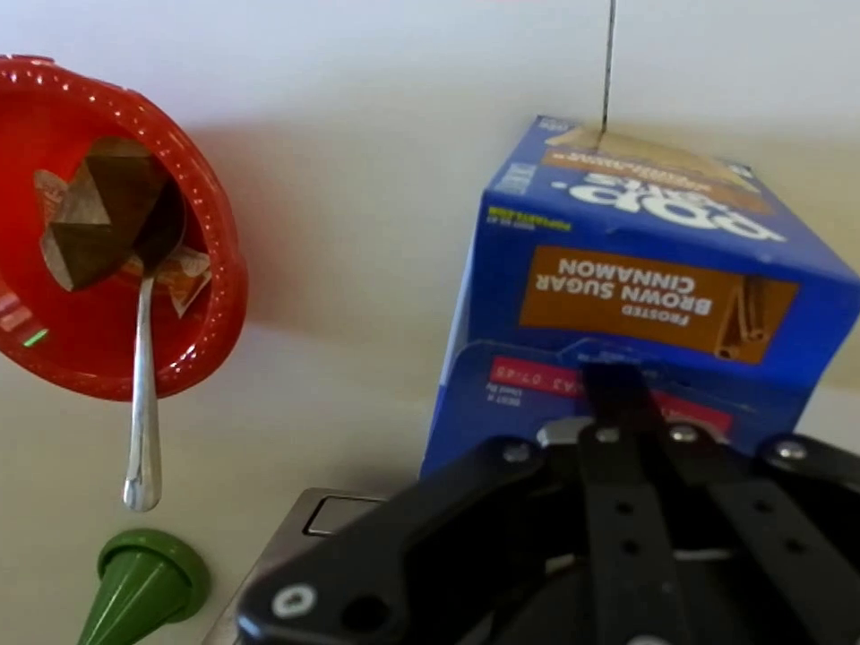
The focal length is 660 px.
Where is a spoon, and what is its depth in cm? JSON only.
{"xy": [143, 421], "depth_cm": 29.5}
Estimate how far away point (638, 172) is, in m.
0.201
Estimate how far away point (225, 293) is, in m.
0.273
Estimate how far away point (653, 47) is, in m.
0.255
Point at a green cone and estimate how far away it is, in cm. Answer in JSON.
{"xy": [146, 586], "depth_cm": 39.5}
